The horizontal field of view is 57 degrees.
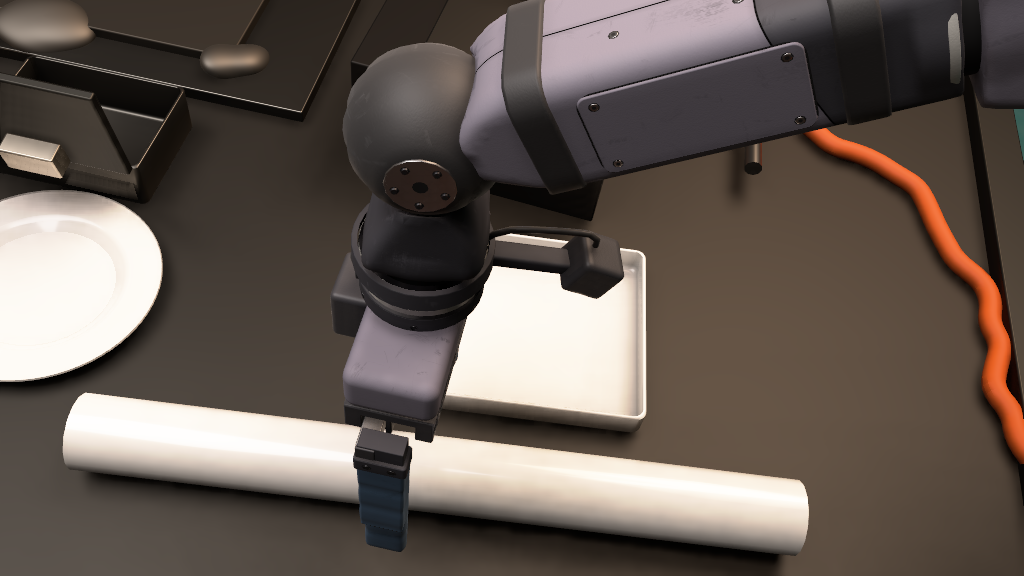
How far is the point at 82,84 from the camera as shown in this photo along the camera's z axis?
2.728 feet

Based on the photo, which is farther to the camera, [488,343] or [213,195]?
[213,195]

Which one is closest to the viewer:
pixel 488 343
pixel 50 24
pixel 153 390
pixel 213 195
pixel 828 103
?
pixel 828 103

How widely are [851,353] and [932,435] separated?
0.087 m

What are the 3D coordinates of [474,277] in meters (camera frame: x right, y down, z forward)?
(-0.018, -0.005, 0.448)

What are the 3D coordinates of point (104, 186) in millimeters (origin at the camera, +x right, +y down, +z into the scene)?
(-334, -83, 780)

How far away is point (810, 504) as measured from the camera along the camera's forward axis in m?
0.693

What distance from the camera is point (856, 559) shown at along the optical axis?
0.671m

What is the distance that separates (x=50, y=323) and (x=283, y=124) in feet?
0.886

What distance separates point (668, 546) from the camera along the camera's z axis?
2.172 ft

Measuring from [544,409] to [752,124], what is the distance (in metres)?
0.378

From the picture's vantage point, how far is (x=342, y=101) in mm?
888

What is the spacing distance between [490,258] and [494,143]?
3.92 inches

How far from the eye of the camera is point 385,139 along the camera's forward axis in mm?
370

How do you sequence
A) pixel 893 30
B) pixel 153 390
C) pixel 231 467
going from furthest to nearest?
pixel 153 390, pixel 231 467, pixel 893 30

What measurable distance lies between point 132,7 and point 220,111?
0.476ft

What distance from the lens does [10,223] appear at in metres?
0.750

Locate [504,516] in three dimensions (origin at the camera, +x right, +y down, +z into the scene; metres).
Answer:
(-0.005, 0.152, 0.632)

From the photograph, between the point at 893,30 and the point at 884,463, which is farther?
the point at 884,463

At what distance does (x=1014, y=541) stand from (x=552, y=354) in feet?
1.193

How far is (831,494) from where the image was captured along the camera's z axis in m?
0.700

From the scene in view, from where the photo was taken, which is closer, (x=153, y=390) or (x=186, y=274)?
(x=153, y=390)

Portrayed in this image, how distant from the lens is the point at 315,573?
24.59 inches
